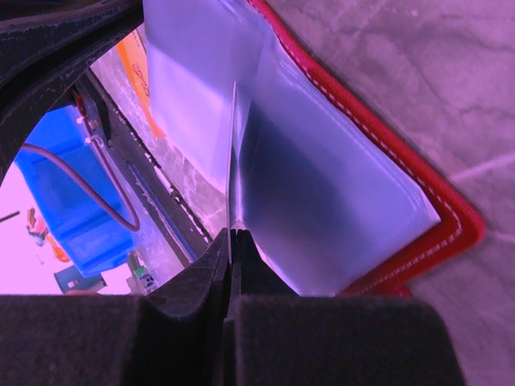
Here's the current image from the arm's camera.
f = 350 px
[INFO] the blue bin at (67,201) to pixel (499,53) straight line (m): 0.592
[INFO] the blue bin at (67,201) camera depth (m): 0.542
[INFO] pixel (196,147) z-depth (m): 0.169
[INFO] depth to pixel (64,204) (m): 0.540
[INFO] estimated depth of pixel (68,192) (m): 0.549
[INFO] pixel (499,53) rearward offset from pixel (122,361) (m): 0.032
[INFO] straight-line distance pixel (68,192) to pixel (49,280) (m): 2.710
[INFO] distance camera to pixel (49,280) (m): 2.766
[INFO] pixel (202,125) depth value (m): 0.154
